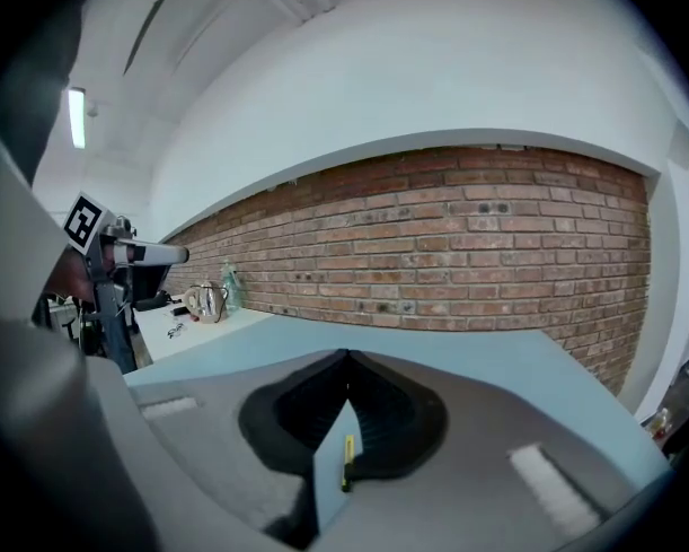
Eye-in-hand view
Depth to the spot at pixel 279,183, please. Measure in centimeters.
71.7 centimeters
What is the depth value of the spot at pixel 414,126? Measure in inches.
15.6 inches
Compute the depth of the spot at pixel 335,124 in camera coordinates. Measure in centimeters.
48.9 centimeters
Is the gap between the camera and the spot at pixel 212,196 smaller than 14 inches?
no
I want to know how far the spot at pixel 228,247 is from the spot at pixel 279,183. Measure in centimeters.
60.9 centimeters
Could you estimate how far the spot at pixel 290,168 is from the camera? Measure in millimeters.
598 millimeters
